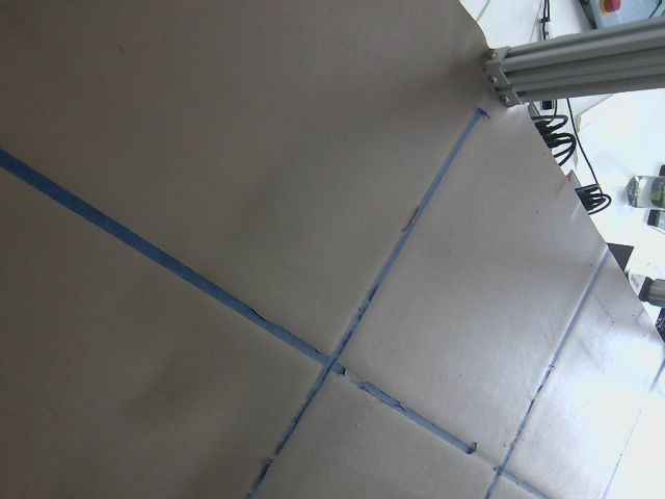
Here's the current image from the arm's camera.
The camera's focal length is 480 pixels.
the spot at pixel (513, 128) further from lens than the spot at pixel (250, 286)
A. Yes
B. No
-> A
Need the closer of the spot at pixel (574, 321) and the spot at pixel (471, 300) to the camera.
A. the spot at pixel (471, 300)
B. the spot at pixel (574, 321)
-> A
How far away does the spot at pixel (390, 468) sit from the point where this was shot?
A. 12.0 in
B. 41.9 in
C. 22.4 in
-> C
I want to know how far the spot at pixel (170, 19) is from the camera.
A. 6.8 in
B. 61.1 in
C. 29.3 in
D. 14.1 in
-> D
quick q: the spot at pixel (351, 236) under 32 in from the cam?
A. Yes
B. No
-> A
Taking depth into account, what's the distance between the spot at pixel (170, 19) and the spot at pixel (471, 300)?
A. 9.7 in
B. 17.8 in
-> B
